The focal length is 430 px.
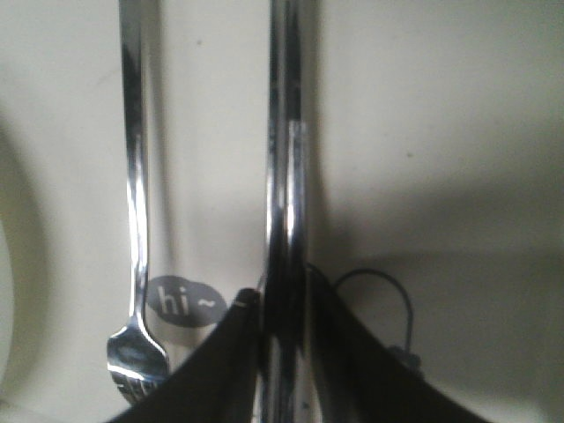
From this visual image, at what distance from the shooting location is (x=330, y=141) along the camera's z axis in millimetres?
118

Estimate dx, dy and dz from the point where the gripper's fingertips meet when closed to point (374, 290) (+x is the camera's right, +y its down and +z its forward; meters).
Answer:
(0.024, -0.007, 0.006)

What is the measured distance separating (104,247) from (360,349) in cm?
10.6

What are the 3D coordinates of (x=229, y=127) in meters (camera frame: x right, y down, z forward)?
(-0.015, -0.022, 0.128)

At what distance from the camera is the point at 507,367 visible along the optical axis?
113mm

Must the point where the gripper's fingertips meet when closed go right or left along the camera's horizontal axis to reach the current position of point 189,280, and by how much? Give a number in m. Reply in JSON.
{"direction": "left", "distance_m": 0.033}

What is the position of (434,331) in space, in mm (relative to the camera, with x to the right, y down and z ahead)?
(42, 35, 119)

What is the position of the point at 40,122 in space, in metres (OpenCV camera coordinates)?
(-0.083, -0.027, 0.151)

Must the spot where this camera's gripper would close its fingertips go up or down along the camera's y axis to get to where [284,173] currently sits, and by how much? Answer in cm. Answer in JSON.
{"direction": "up", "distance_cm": 4.0}

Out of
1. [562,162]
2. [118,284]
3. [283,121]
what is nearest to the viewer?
[562,162]

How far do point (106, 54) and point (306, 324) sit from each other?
103 mm

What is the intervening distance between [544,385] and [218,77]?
118 millimetres

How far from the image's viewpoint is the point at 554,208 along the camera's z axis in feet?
0.336

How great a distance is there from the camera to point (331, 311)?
0.096 m

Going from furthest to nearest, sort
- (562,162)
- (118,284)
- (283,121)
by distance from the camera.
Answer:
(118,284), (283,121), (562,162)

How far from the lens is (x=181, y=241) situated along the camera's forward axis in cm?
14.2

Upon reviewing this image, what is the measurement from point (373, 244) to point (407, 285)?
0.57 inches

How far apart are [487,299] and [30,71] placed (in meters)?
0.158

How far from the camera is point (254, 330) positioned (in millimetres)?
98

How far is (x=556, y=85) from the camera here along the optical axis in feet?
0.319

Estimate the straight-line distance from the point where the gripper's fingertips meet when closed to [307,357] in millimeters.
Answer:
23

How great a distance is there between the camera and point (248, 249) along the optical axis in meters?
0.134

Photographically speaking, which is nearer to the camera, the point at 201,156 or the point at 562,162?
the point at 562,162

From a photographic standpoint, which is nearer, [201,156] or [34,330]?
[201,156]

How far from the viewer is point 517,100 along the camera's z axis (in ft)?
0.330

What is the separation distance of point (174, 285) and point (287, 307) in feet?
0.144
